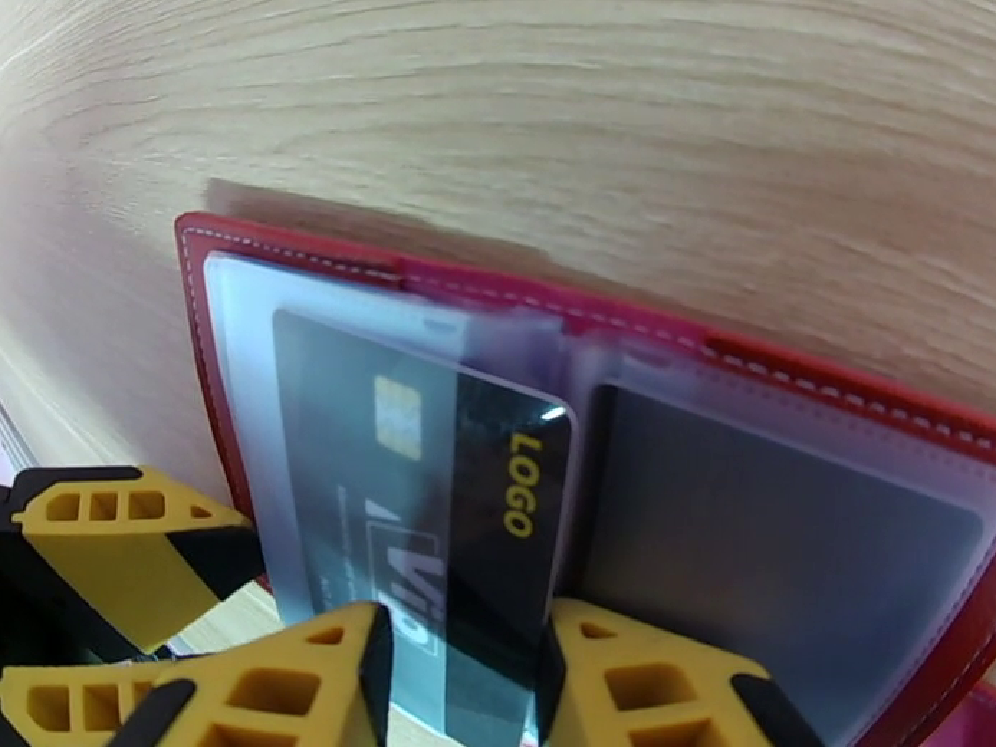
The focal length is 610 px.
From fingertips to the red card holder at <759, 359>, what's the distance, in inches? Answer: 2.4 in
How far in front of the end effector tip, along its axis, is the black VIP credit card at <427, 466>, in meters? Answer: 0.013 m
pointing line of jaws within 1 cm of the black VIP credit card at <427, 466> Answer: No
